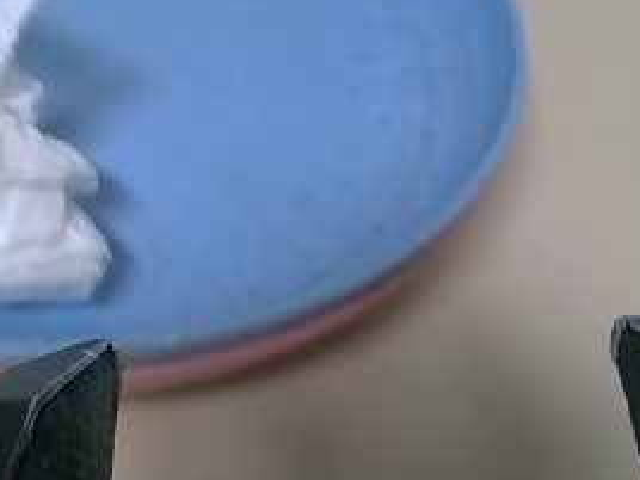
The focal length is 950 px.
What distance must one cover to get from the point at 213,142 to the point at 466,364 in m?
0.07

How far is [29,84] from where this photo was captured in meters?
0.18

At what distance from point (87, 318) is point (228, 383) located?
29mm

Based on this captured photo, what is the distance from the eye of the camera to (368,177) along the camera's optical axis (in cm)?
20.9

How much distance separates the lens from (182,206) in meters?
0.20

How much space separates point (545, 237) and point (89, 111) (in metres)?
0.11

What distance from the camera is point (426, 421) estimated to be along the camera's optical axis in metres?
0.18

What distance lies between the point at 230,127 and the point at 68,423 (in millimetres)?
144

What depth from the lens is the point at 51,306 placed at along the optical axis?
0.17 metres

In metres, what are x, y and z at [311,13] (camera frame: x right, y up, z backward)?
(-0.002, 0.058, -0.248)

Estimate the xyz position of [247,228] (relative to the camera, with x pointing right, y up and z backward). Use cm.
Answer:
(-1.5, 0.2, -19.5)

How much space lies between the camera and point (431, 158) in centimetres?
21.1

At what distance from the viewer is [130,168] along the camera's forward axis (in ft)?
0.67

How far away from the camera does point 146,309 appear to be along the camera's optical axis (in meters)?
0.18

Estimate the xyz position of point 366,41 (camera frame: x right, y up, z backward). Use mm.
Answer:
(11, 49, -242)

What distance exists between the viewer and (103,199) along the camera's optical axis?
0.20 meters
